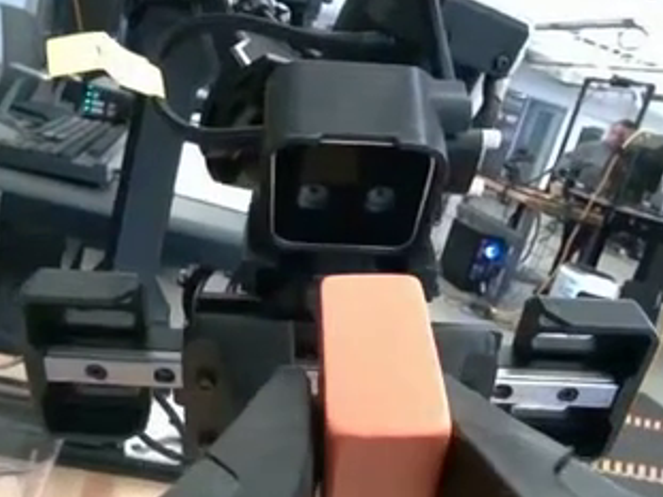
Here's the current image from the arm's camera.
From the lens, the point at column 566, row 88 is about 199 in away.
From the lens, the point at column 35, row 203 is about 34 in away.
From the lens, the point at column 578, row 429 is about 9 in away.
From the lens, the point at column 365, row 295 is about 4 in away.
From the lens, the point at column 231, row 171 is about 13 in away.
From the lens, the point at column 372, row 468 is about 3 in away.
